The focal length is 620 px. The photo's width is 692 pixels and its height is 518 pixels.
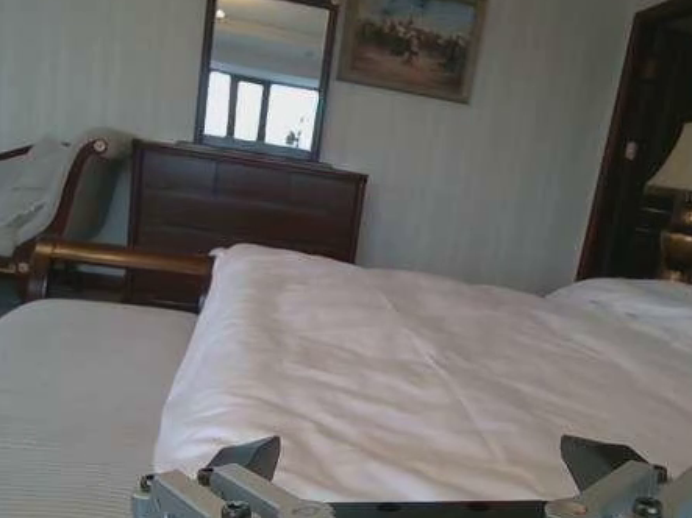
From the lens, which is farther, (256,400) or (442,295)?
(442,295)

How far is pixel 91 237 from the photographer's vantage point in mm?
3307

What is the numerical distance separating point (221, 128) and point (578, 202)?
224.1 centimetres

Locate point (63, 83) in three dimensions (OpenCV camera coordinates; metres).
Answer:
(-1.477, -0.917, 3.414)

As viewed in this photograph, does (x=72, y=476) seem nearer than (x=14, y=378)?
Yes

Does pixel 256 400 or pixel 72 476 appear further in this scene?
pixel 72 476

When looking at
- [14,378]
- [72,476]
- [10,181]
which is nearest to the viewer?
[72,476]

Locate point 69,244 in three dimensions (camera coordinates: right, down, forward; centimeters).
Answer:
(-73.6, -3.7, 170.5)

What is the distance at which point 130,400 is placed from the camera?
3.408 ft

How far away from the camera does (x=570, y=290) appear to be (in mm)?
1964

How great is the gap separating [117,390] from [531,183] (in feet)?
10.702

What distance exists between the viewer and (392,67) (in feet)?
11.871

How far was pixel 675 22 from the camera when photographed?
11.597ft

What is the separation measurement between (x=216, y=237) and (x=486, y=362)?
95.07 inches

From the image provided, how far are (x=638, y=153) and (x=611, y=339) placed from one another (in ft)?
9.668

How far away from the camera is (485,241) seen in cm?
386.4

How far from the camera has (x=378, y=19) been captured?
356.4cm

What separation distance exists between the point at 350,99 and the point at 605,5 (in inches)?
65.37

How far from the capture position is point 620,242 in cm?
381.3

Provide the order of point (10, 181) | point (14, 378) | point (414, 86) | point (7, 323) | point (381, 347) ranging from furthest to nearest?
point (414, 86), point (10, 181), point (7, 323), point (14, 378), point (381, 347)

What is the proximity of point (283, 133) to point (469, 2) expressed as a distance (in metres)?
1.311

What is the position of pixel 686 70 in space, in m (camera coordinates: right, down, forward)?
(2.007, -1.111, 3.577)

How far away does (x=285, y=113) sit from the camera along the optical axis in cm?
356.1
